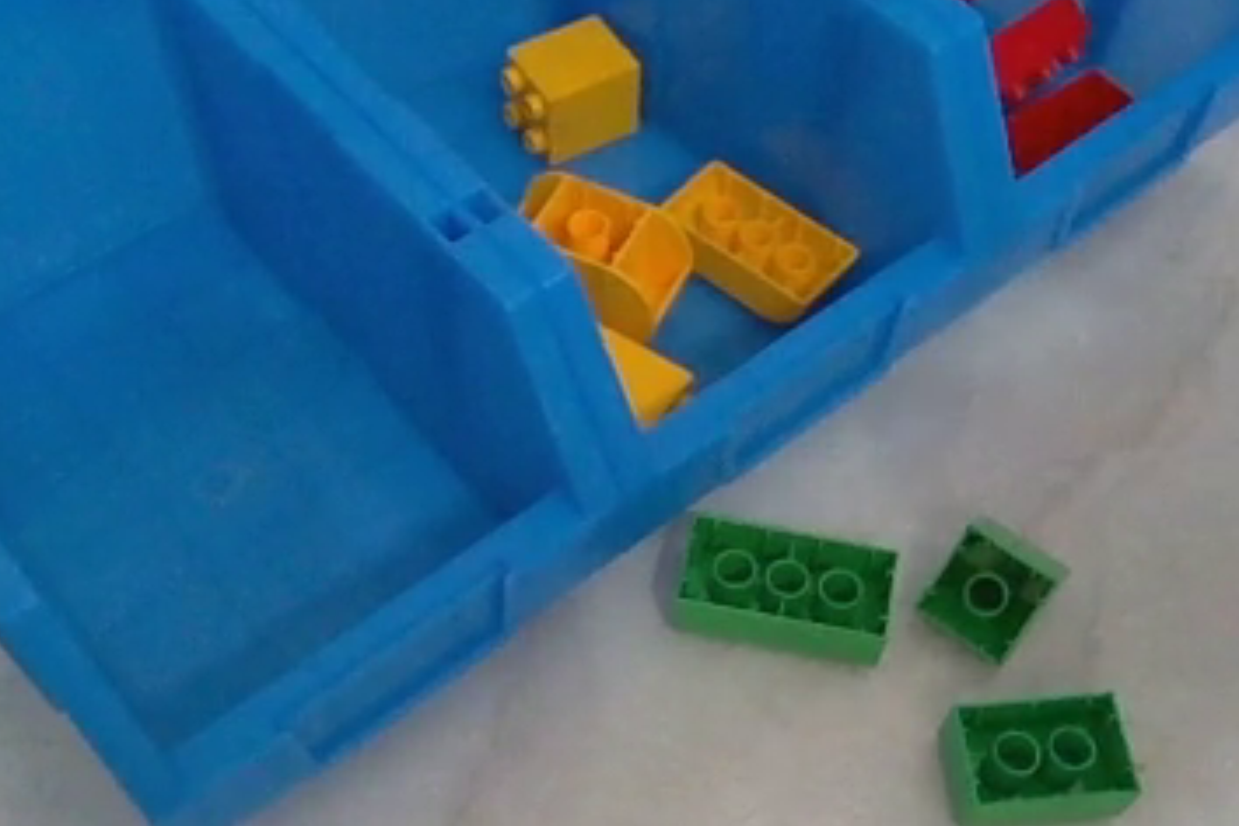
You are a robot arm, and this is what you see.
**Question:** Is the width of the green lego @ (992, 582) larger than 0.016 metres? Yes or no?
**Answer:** Yes.

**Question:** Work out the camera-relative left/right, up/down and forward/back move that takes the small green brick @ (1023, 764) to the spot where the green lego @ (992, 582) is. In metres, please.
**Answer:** 0.001 metres to the left, 0.052 metres up, 0.029 metres forward.

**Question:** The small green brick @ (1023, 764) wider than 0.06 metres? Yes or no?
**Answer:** No.

